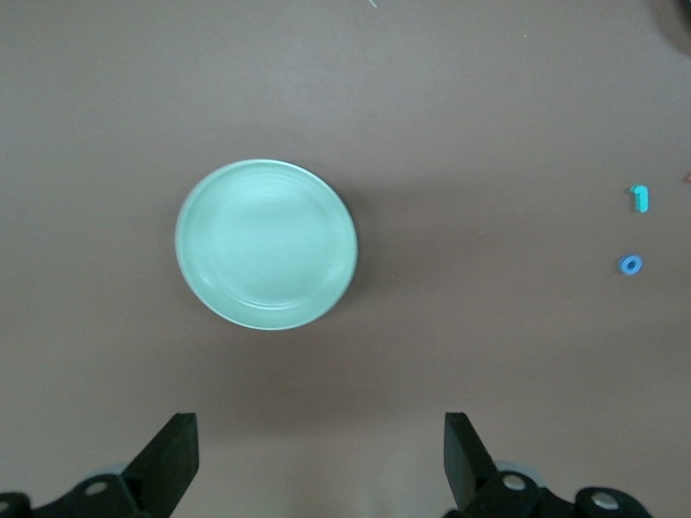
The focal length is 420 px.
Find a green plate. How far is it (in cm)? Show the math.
Position in the image: (267, 240)
Edges: (176, 244), (356, 244)
Size in pixels = 356 - 176 = 180 px
Physical size ≈ 19.9 cm
Distance = focal length * physical size / size in pixels = 420 * 19.9 / 180 = 46.4 cm
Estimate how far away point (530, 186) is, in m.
0.484
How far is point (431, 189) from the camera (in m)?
0.480
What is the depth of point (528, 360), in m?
0.556
